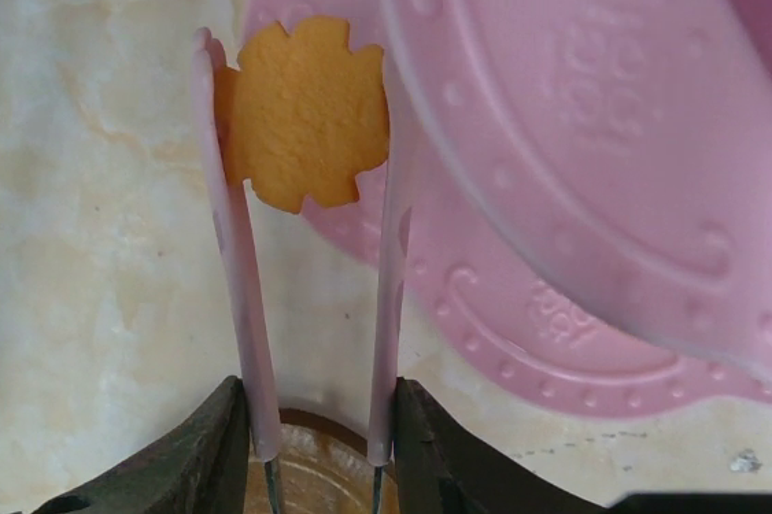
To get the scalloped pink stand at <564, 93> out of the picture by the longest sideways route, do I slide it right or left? left
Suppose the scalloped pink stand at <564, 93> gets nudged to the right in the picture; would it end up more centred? no
